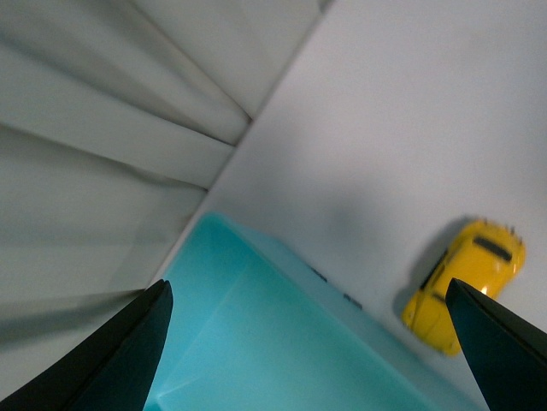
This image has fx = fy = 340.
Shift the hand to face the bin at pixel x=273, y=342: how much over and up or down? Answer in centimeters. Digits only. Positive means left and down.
0.8, 20.0

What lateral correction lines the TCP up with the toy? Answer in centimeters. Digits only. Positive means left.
-13.4

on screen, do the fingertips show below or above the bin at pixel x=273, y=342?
above

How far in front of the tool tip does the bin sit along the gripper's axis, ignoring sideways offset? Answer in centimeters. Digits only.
13.9

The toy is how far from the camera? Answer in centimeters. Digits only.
23.5

